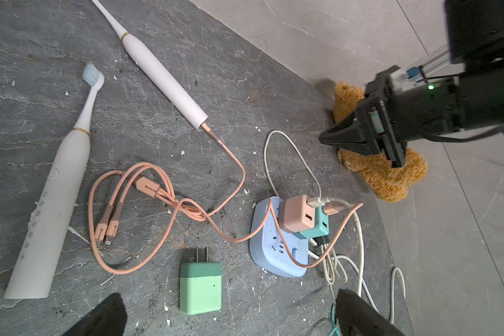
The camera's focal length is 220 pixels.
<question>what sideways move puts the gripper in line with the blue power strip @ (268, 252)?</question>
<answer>right 4.8 centimeters</answer>
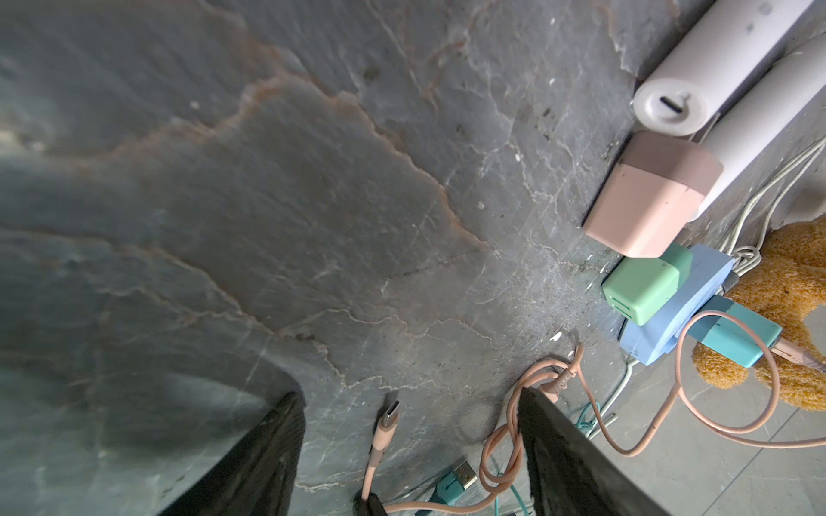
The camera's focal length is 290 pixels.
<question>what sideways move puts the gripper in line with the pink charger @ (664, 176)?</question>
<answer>right 9.8 centimeters</answer>
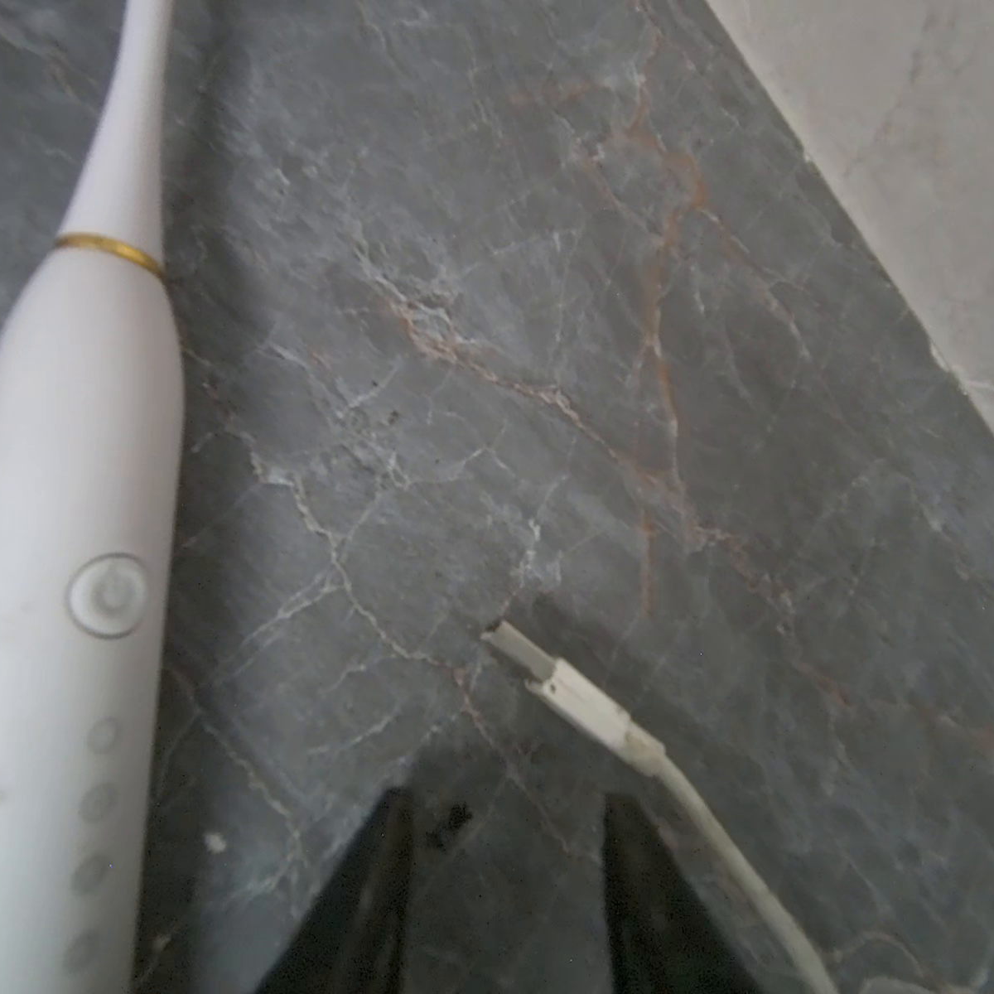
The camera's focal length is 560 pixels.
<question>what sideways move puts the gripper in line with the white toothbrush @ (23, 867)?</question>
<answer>left 5.9 centimeters</answer>
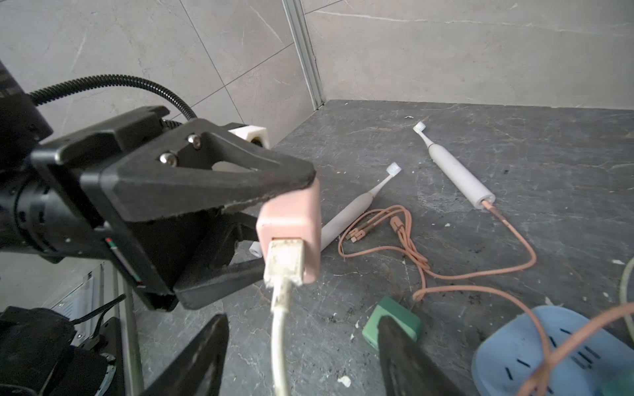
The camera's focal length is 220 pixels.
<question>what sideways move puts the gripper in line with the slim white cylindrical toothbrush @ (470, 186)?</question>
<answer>right 21.9 centimeters</answer>
